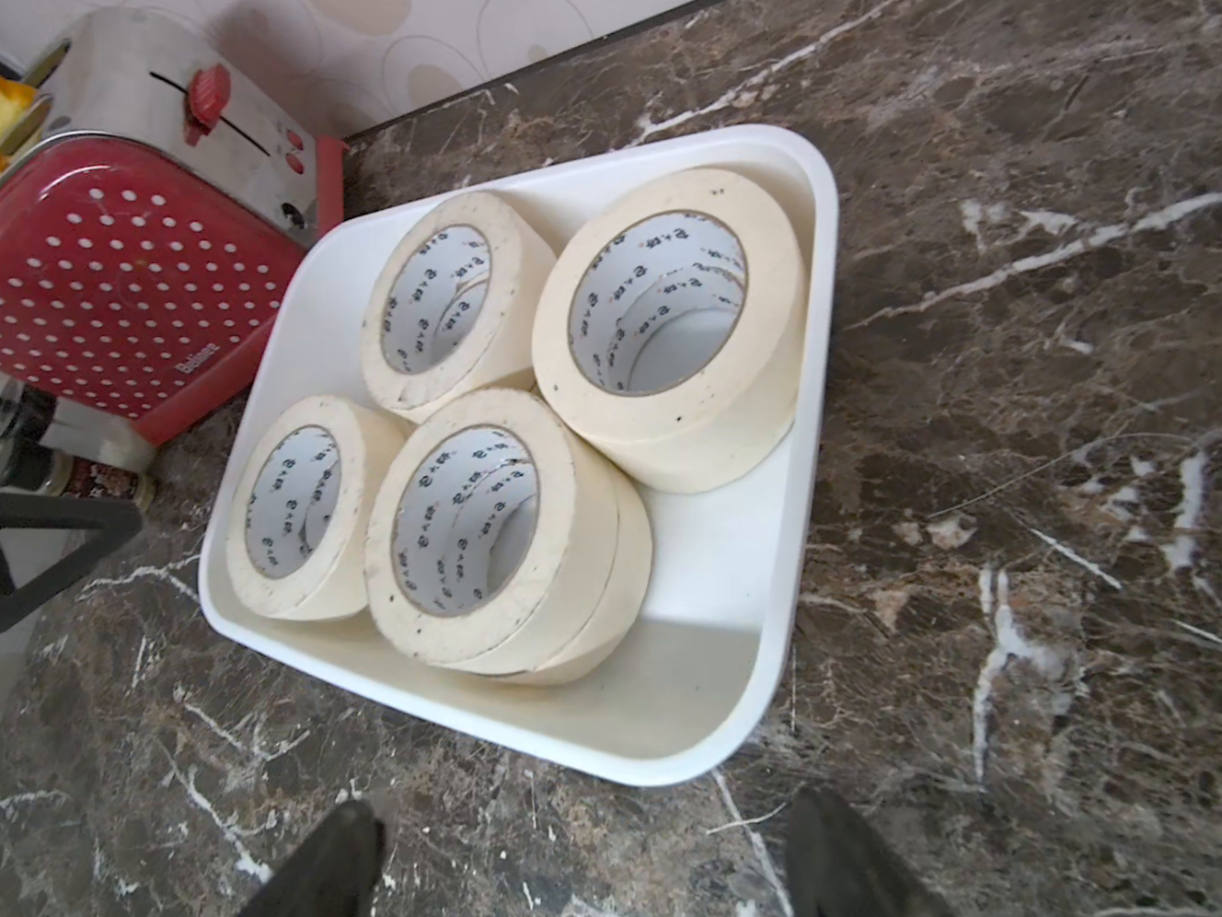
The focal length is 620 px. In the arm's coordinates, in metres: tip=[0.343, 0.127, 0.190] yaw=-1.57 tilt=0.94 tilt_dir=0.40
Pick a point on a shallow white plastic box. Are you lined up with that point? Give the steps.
Shallow white plastic box: pixel (734, 526)
Spot straight below the gripper: (809, 773)
Error right in the image ≈ -0.021 m
Error up in the image ≈ 0.097 m
Image right, in the arm's axes = (cos(yaw), sin(yaw)) = (cos(-1.57), sin(-1.57)) = (0.001, -1.000)
Image up, in the arm's axes = (-sin(yaw), cos(yaw)) = (1.000, 0.001)
Move = error right × image right + error up × image up = -0.021 × (0.001, -1.000) + 0.097 × (1.000, 0.001) = (0.097, 0.021) m
New position = tip + move = (0.343, 0.127) + (0.097, 0.021) = (0.440, 0.148) m
Length of the move = √(0.097² + 0.021²) = 0.099 m
Lined up (within 0.02 m)? 0.099 ≥ 0.02, so no
